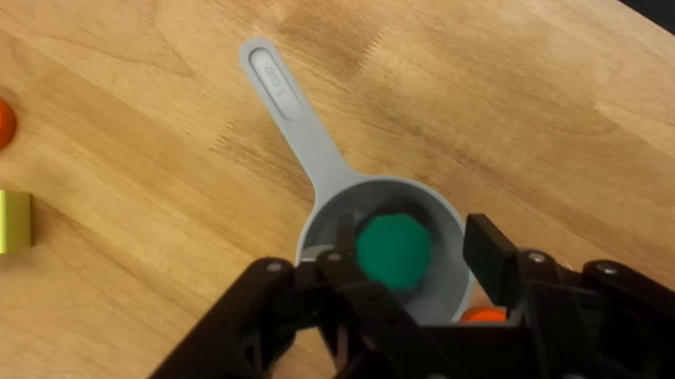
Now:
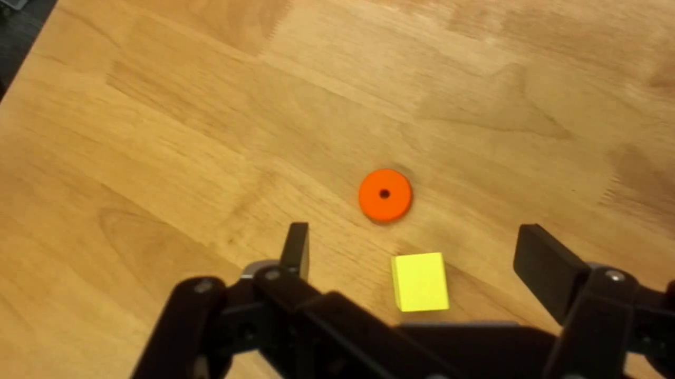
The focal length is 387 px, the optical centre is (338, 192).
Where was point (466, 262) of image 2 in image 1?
[67, 204]
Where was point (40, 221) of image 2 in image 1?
out of view
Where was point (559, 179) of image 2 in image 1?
[175, 120]
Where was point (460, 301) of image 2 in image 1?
[56, 246]
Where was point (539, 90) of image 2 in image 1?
[170, 20]
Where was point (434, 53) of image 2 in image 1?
out of view
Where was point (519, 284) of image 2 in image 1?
[120, 229]
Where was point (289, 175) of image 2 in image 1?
out of view
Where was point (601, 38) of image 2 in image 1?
out of view
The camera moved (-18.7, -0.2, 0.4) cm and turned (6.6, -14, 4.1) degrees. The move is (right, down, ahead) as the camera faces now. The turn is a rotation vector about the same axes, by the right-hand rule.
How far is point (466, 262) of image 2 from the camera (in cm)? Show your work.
Match in image 1: (67, 204)
Lens distortion: small
Corrected for the turn = (67, 204) rotated by (-6.6, 14, -4.1) degrees = (190, 259)
Parallax in x = 190 − 466 = -276 px
Pixels from centre = 190 − 338 = -148 px
Depth = (focal length × move right − pixels from centre × move ahead) ÷ parallax = (387 × (-18.7) − (-148) × 0.4) ÷ (-276) = (-7236.9 − (-59.2)) ÷ (-276) = -7177.7 ÷ (-276) = 26.0 cm
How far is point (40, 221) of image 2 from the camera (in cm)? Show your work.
Match in image 1: out of view, so can't triangulate
Depth by eye ≈ 33.8 cm
